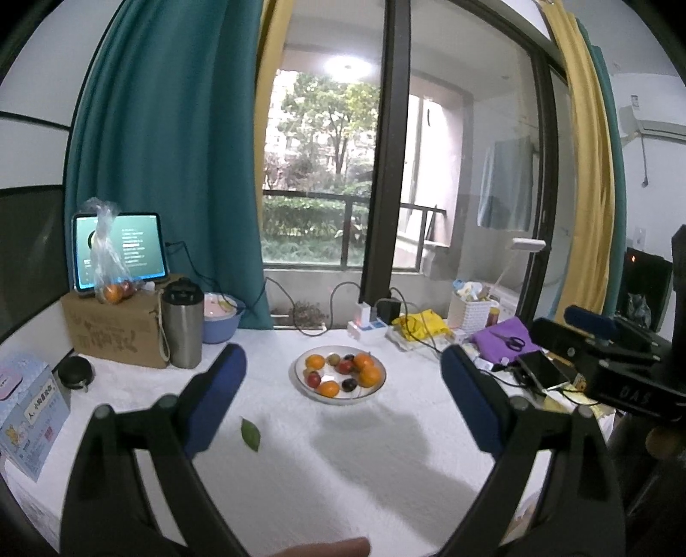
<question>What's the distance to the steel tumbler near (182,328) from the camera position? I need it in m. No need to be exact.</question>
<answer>0.41 metres</answer>
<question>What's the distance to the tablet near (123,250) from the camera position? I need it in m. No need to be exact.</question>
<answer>0.43 metres</answer>
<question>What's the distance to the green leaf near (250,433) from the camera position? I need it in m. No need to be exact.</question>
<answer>0.33 metres</answer>
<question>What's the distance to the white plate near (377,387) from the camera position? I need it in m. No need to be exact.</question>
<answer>0.45 metres</answer>
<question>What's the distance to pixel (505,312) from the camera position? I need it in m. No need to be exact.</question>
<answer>1.08 metres</answer>
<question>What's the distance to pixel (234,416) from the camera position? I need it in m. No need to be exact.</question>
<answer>0.35 metres</answer>
